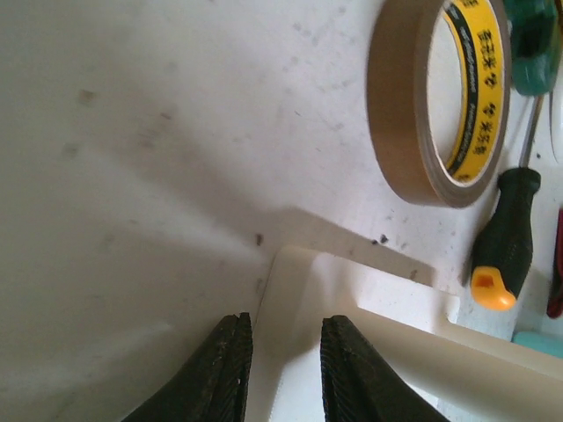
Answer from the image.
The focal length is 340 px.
How far is point (48, 54) from me, looking through this camera?
(a) 0.02 m (b) 0.03 m (c) 0.06 m

(c) 0.06 m

Point (398, 92) vs point (40, 407): is the first one nearer the camera?
(a) No (b) Yes

(a) No

What's the z-distance of point (188, 93) from the camera?
(a) 0.08 m (b) 0.16 m

(a) 0.08 m

What's the range from the camera to point (125, 55)?
(a) 0.07 m (b) 0.18 m (c) 0.11 m

(a) 0.07 m

